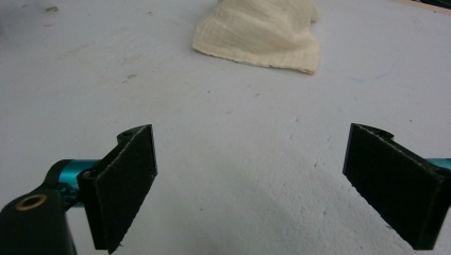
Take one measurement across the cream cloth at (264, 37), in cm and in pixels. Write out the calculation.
Real span ≈ 13.3 cm
Edges: (194, 37), (313, 37)
Apparent span = 313 - 194 = 119 px
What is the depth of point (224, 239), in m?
0.13
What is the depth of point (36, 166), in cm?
16.7
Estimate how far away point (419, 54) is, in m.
0.24
